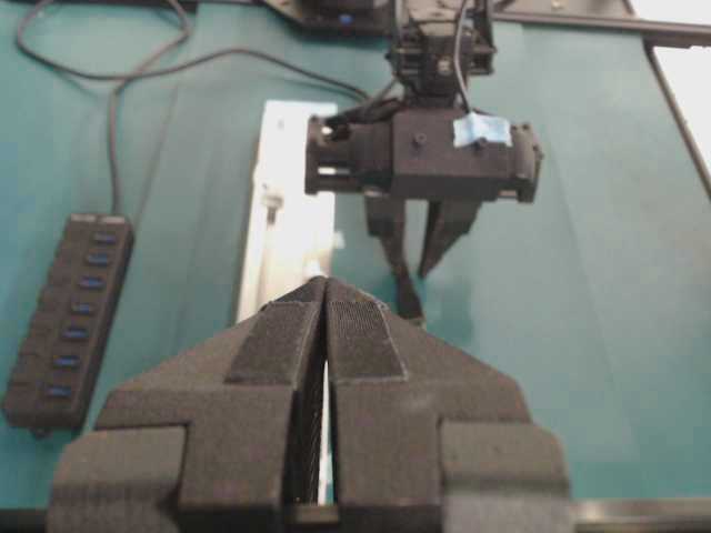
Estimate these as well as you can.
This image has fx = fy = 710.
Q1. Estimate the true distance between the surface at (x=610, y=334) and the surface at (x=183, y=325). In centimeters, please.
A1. 29.3 centimeters

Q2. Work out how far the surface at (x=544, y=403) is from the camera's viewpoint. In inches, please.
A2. 17.9 inches

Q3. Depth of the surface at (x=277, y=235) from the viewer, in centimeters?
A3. 51.6 centimeters

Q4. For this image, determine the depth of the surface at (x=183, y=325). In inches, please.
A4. 18.8 inches

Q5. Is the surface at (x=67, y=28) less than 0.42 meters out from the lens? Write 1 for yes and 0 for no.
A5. 0

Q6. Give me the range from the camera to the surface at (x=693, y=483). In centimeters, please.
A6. 42.3 centimeters

